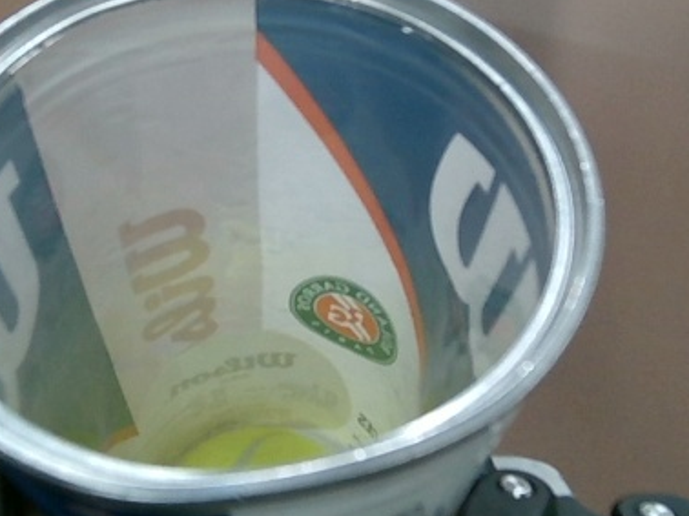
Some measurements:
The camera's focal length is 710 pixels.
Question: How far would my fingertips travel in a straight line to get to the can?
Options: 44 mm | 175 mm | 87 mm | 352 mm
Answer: 44 mm

